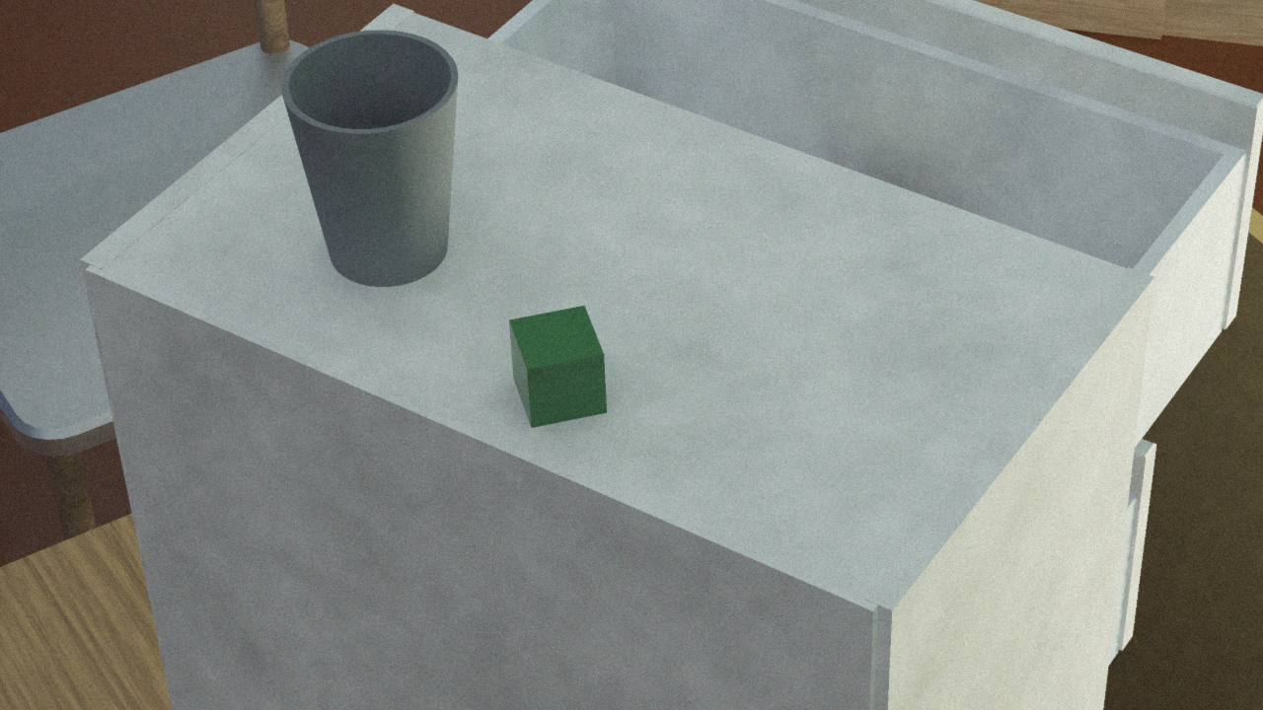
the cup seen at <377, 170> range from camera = 1.2 m.
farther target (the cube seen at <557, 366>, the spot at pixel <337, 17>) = The spot at pixel <337, 17>.
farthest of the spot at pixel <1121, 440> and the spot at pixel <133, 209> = The spot at pixel <133, 209>.
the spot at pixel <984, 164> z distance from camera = 1.4 m.
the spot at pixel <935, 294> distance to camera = 1.2 m.
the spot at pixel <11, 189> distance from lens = 2.5 m.
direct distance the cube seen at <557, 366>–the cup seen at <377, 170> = 0.1 m.
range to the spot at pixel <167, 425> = 1.3 m.
